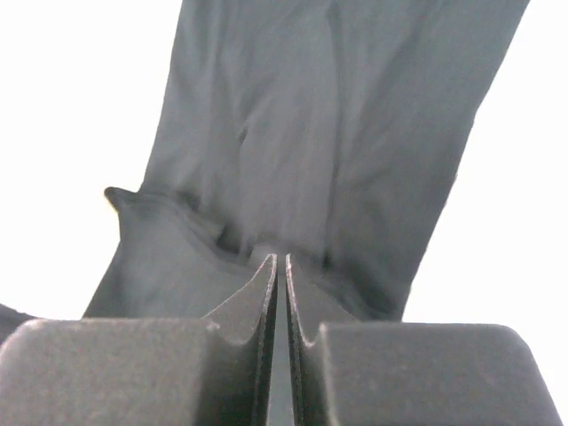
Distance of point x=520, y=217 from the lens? 7.0 inches.
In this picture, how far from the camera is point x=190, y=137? 11.6 inches.
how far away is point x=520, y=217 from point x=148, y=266 11.7 inches.
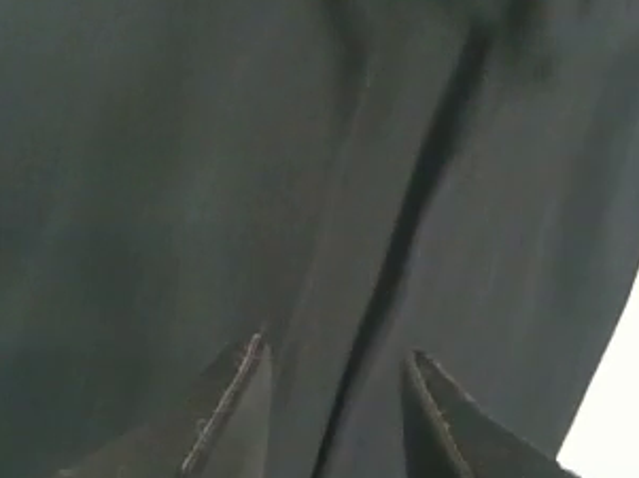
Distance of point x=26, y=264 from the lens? 7.2 inches.
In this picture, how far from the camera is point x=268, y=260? 8.5 inches.
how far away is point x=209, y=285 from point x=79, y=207 1.6 inches.
